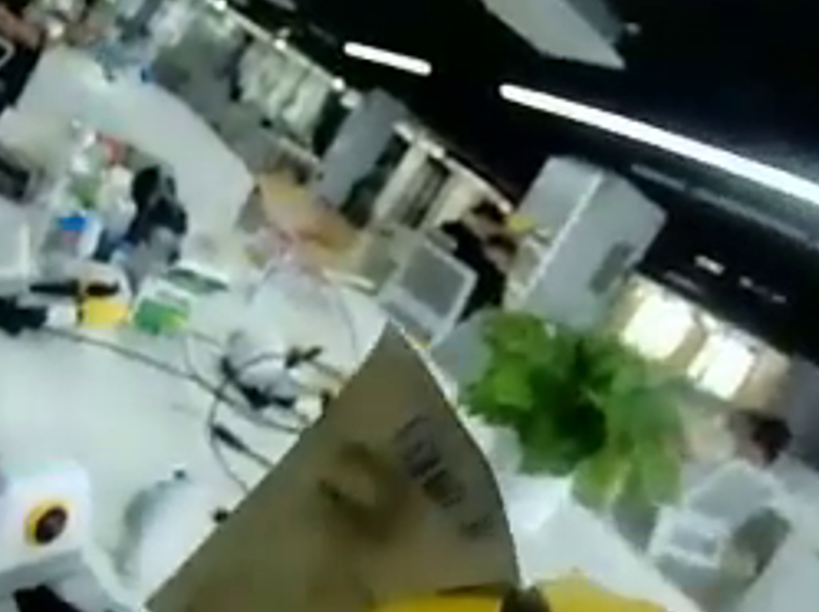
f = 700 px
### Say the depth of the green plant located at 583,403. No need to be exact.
That's 93 centimetres.

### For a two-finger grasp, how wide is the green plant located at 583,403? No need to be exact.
Around 20 centimetres across.

